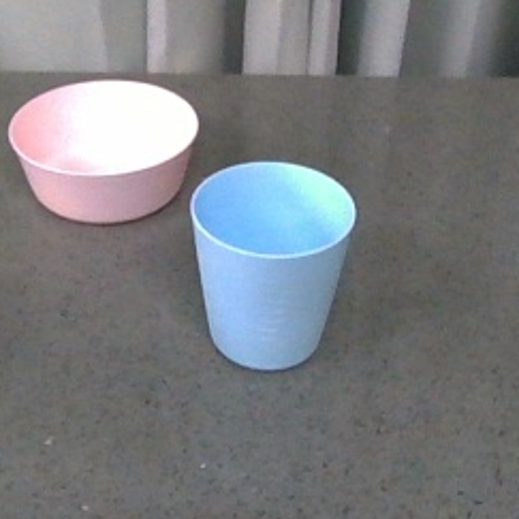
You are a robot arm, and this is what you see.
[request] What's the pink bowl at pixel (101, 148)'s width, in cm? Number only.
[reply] 11.1
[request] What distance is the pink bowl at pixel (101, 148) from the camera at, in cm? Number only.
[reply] 59.3
